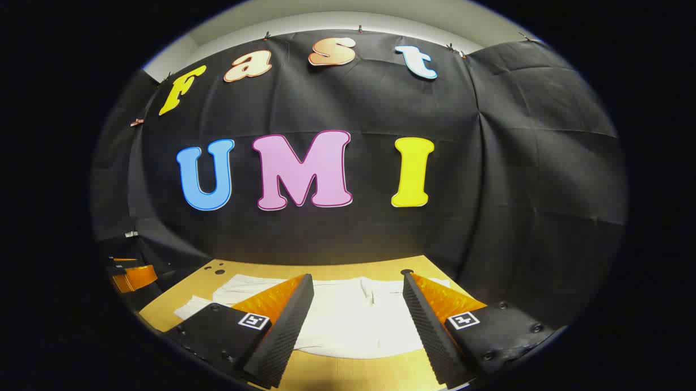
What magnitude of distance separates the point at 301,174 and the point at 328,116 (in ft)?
0.82

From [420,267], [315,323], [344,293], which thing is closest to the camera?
[315,323]

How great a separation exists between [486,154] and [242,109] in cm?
109.1

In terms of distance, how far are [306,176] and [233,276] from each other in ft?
1.85

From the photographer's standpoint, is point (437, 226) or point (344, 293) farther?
point (437, 226)

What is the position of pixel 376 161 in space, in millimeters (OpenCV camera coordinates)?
(104, -139, 639)

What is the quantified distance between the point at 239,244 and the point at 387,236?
2.147 feet

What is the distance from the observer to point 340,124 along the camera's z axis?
1.939 feet

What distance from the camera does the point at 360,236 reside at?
2.338 ft

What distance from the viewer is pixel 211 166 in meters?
0.56

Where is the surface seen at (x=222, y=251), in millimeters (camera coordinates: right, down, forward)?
(-603, 299, 671)

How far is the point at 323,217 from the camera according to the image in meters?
0.66

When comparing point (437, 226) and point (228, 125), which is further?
point (437, 226)

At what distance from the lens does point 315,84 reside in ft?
1.79

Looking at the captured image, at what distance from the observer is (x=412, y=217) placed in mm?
726

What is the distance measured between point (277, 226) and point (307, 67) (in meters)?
0.72

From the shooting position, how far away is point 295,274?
662 mm

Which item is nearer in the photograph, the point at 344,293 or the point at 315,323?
the point at 315,323

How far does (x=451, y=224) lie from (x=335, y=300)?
25.36 inches

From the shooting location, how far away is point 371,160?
2.086ft

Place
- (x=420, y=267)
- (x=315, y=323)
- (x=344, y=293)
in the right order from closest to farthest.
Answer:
(x=315, y=323) < (x=344, y=293) < (x=420, y=267)

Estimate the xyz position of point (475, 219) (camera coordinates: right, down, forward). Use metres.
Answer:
(0.651, 0.138, 0.753)

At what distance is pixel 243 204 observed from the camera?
625 millimetres
